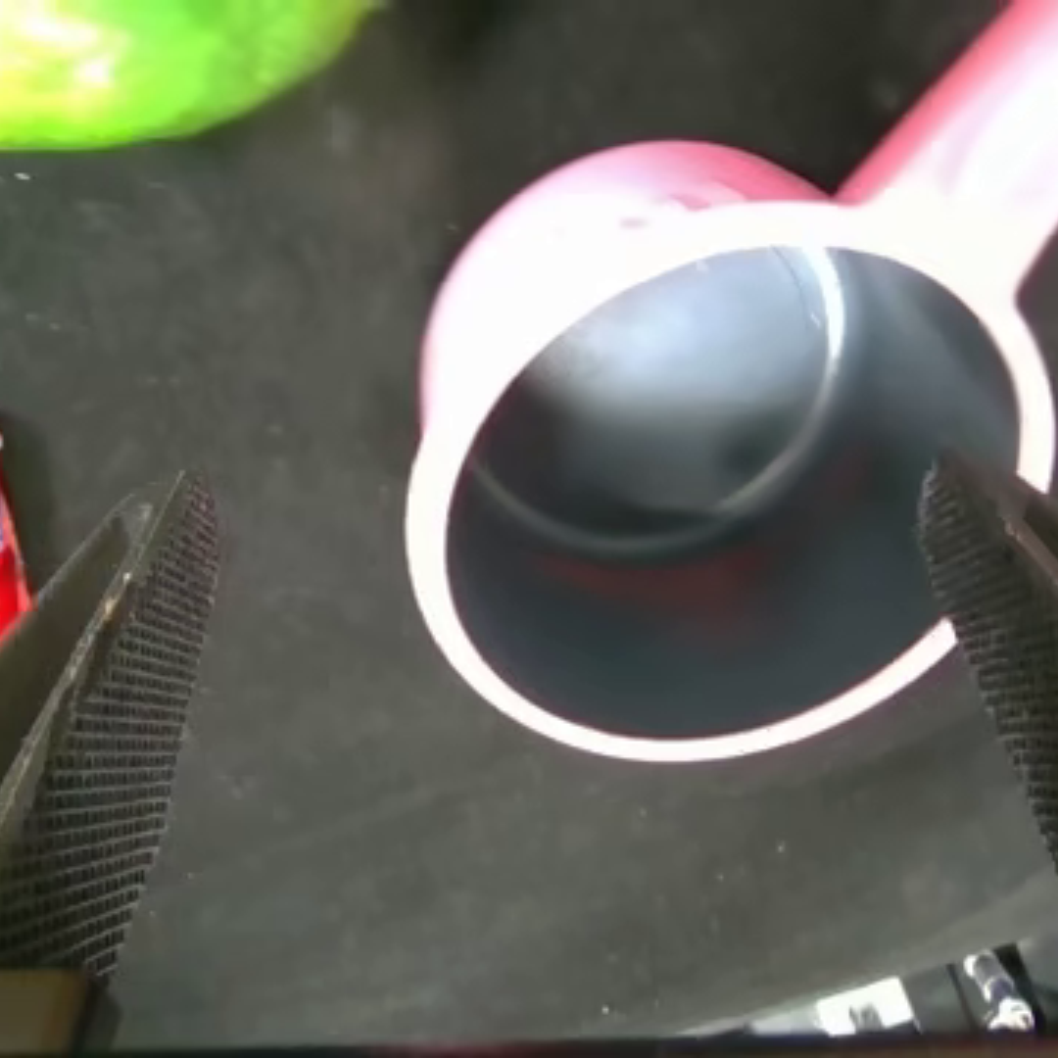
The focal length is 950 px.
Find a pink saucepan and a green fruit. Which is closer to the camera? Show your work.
Pink saucepan: pixel (721, 342), depth ≈ 16.7 cm
Green fruit: pixel (16, 74), depth ≈ 8.9 cm
Compare the depths: 8.9 < 16.7
Closer to the camera: green fruit
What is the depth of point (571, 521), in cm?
18.2
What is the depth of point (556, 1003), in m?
0.286
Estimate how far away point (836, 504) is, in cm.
16.8
